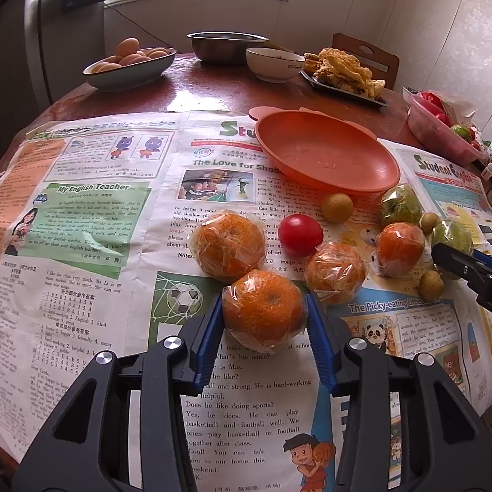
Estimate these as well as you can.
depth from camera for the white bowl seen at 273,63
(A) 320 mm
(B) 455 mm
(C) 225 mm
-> (A) 320 mm
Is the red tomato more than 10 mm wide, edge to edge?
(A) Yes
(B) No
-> (A) Yes
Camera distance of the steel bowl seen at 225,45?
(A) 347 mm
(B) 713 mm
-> (A) 347 mm
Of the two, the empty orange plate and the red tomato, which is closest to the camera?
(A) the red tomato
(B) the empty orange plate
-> (A) the red tomato
